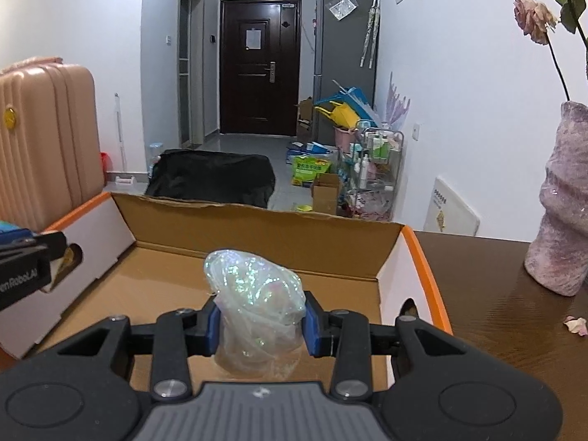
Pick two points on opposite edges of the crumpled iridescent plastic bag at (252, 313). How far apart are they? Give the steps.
Physical size ≈ 5.1 cm
Edges: (251, 372), (255, 254)
Size in pixels = √((255 − 251)² + (372 − 254)²) = 118 px
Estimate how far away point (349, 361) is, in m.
0.068
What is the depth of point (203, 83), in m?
3.689
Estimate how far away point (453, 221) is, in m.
1.009
